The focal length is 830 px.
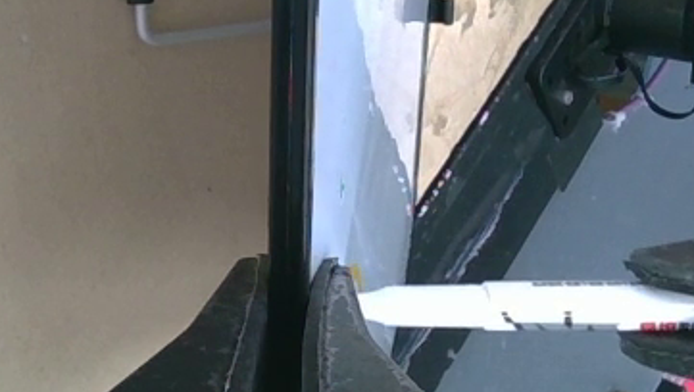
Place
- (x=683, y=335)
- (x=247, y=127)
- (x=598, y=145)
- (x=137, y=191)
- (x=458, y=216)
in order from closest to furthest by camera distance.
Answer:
(x=683, y=335), (x=137, y=191), (x=247, y=127), (x=458, y=216), (x=598, y=145)

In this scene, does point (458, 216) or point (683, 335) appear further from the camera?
point (458, 216)

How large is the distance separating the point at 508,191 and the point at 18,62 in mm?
342

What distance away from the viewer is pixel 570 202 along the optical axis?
2.008ft

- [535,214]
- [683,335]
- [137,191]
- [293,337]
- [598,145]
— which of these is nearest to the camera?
[293,337]

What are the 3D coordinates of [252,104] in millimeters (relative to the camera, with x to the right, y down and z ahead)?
(-42, -41, 363)

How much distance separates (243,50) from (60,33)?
85 millimetres

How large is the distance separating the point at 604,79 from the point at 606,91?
20mm

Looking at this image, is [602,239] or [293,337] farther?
[602,239]

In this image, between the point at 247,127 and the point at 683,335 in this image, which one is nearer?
the point at 683,335

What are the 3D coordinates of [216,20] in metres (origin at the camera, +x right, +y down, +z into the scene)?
(-0.054, -0.072, 0.335)

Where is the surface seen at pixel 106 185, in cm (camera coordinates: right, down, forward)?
(-9.3, -0.4, 31.9)

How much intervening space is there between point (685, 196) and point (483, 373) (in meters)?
0.34

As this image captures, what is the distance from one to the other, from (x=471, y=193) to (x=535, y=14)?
0.394ft

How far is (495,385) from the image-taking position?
599mm

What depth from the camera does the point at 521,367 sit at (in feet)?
2.04

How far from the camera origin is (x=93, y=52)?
0.978ft

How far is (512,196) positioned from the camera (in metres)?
0.54

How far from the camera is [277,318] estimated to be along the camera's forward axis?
0.12 m

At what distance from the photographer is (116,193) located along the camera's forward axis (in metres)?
0.32

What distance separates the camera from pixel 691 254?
0.18 metres

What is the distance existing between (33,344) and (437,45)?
10.07 inches

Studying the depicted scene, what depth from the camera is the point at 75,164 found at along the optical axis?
1.004ft
